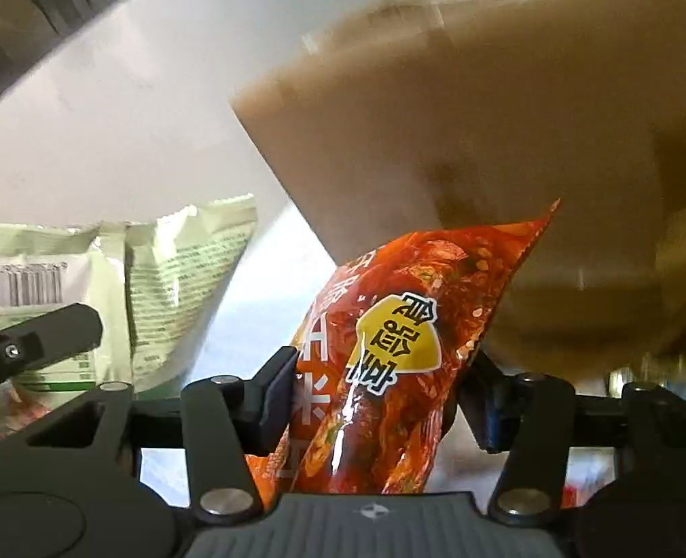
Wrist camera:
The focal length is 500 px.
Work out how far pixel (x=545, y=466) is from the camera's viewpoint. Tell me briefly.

Maybe 6.5 centimeters.

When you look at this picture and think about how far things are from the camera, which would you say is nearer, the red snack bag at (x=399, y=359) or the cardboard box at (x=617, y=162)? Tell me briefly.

The red snack bag sits closer.

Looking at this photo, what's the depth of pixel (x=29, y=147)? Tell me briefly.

I'd say 99.6 centimeters.

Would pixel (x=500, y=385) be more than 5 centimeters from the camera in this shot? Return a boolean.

True

